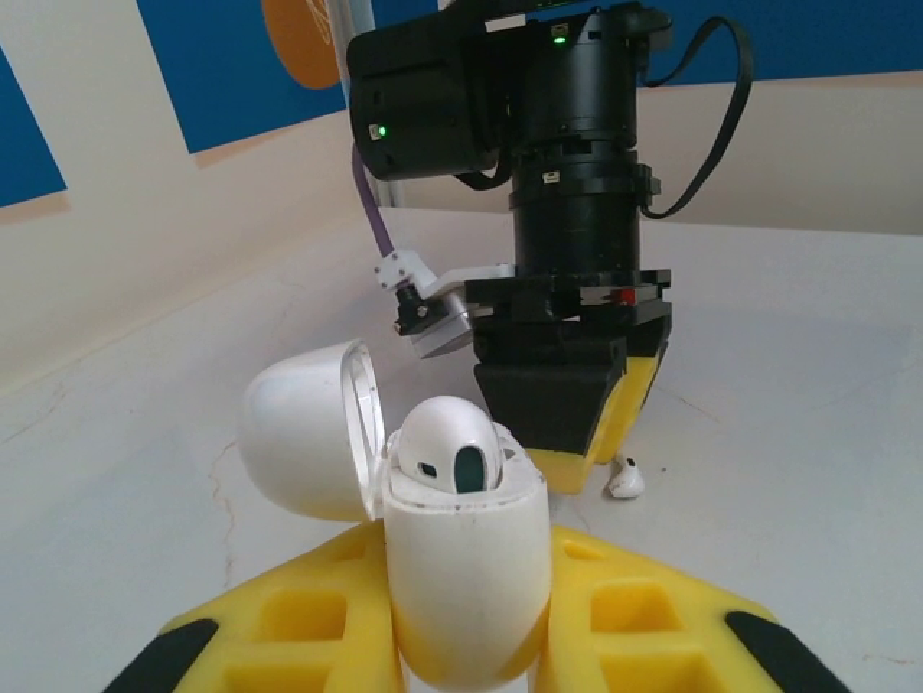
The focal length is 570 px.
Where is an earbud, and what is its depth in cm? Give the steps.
Location: (450, 451)
Endpoints: (403, 428), (501, 461)
Apparent size = √((501 - 403)² + (461 - 428)²) = 103 px
Real size ≈ 1.3 cm
Depth = focal length × real size / apparent size = 570 × 1.3 / 103 = 7.2 cm
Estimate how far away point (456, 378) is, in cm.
38.4
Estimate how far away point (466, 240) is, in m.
0.62
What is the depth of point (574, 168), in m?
0.23
